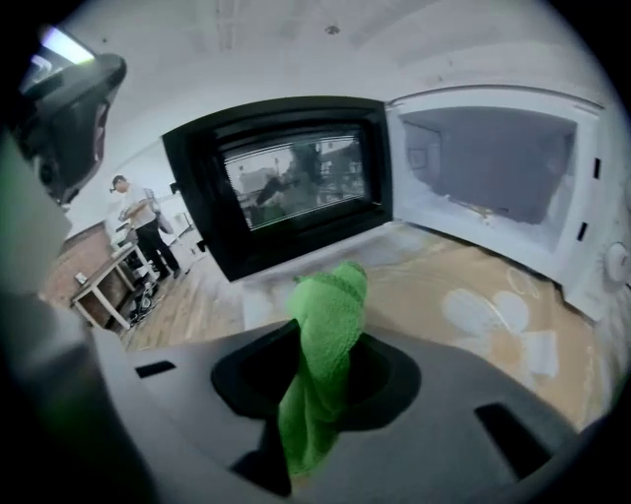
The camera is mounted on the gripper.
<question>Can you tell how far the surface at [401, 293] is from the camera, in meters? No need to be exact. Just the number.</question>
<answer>0.16</answer>
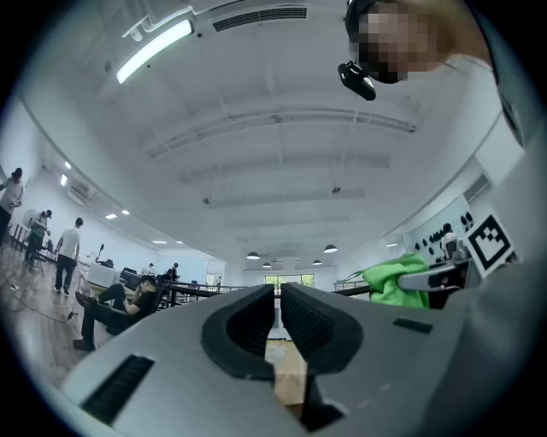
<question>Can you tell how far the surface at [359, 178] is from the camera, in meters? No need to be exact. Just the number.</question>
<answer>3.01</answer>
